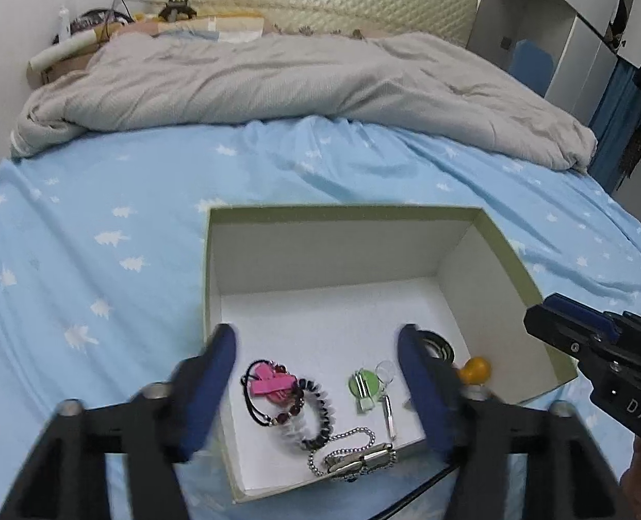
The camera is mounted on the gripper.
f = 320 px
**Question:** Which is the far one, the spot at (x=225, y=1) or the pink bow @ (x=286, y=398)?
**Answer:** spot at (x=225, y=1)

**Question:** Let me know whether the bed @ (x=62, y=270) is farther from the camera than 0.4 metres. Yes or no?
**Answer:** No.

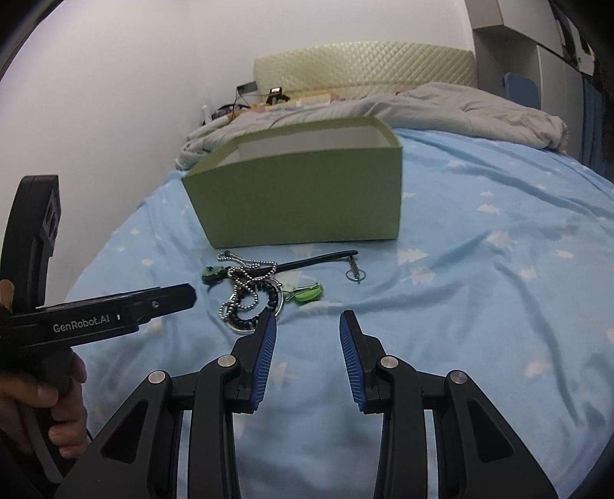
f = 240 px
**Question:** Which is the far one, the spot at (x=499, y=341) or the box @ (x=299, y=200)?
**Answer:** box @ (x=299, y=200)

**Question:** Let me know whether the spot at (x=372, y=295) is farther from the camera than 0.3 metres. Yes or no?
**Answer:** No.

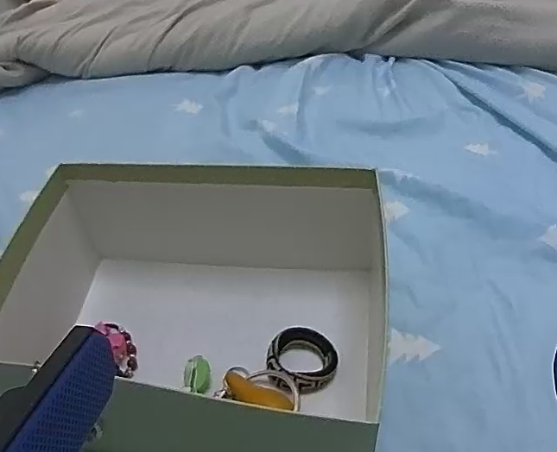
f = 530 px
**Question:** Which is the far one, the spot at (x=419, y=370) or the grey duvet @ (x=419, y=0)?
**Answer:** grey duvet @ (x=419, y=0)

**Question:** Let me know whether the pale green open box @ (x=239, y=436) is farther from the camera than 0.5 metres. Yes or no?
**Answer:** No.

